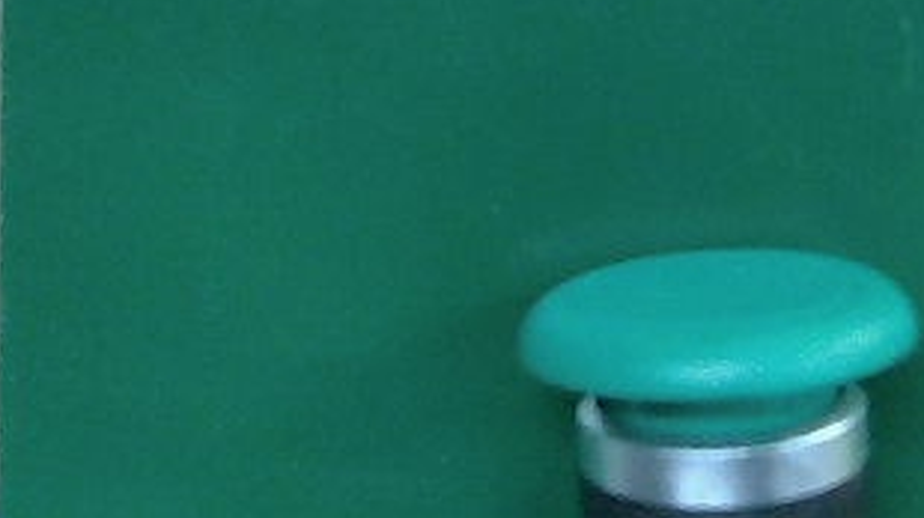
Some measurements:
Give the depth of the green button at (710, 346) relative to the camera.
Approximately 13.0cm

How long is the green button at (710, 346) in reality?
Approximately 3.9cm

